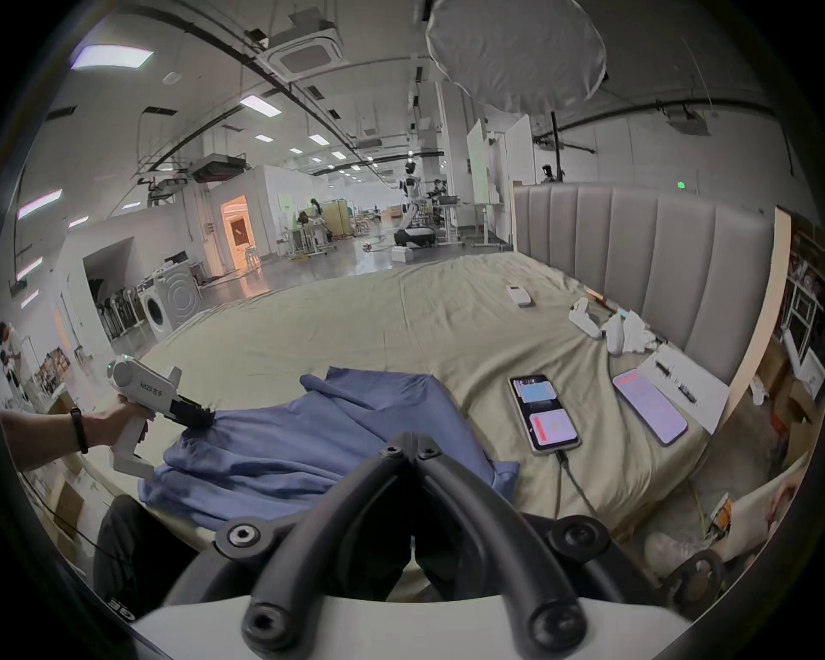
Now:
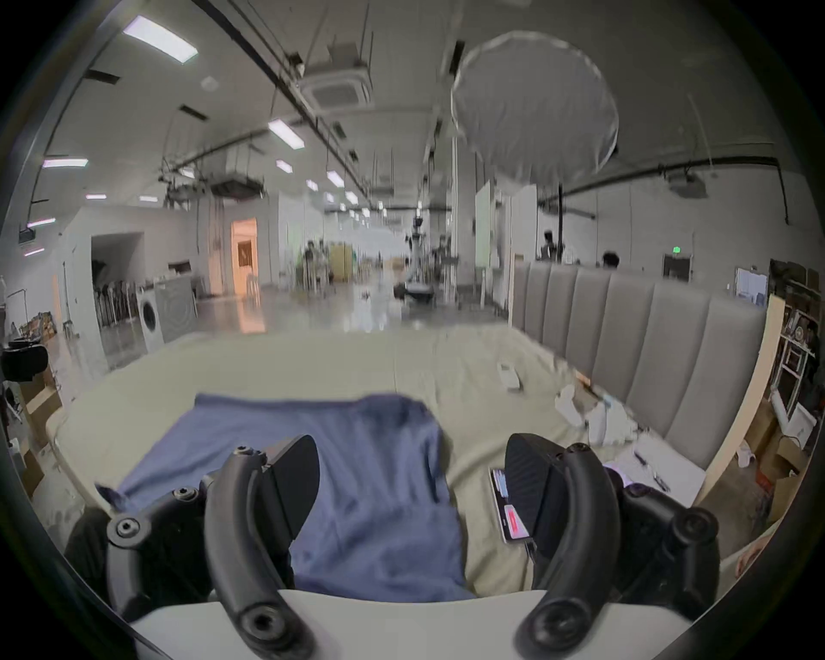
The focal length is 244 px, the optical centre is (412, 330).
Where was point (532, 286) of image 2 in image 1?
[533, 211]
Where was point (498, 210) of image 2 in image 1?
[492, 147]
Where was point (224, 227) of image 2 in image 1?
[213, 210]
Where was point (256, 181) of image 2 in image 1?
[238, 158]
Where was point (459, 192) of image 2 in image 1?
[449, 134]
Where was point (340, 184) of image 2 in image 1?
[325, 144]
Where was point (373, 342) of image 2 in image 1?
[379, 281]
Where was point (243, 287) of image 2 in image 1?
[243, 263]
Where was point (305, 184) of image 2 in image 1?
[289, 151]
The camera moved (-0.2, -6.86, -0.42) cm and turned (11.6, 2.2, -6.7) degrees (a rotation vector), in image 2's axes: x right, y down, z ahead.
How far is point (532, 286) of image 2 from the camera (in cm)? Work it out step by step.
Match in image 1: (533, 211)
Lens distortion: too large to triangulate
Depth by eye ≈ 99.6 cm
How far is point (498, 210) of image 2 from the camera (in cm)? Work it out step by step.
Match in image 1: (492, 147)
Lens distortion: too large to triangulate
Depth by eye ≈ 380.7 cm
